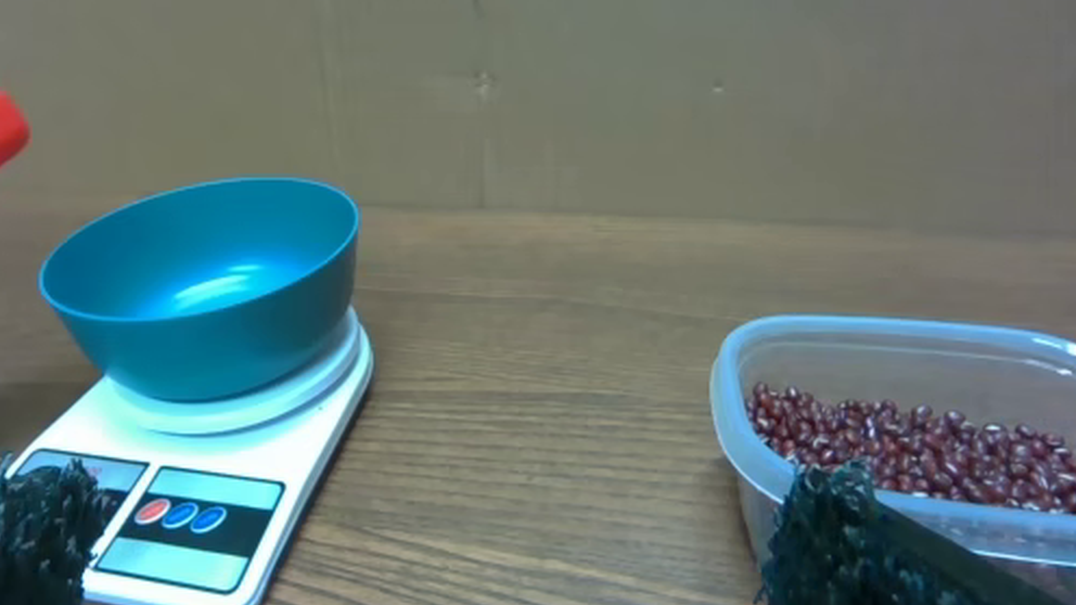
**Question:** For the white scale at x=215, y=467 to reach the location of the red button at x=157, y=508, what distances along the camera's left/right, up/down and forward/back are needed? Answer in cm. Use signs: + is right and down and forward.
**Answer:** (-2.1, 1.3, -1.8)

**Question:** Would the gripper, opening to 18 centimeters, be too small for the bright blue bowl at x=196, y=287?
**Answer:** No

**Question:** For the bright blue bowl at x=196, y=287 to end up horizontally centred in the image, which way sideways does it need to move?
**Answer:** right

